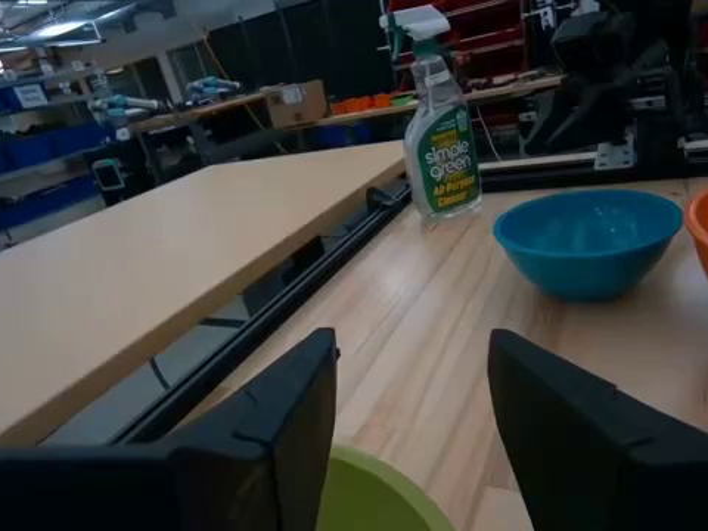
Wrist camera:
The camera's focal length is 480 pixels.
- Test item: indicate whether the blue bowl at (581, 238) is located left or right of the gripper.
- right
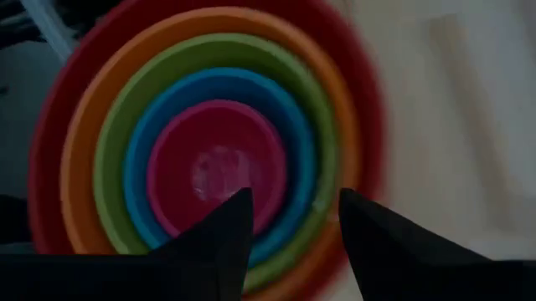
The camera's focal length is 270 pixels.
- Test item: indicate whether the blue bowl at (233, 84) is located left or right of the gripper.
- left
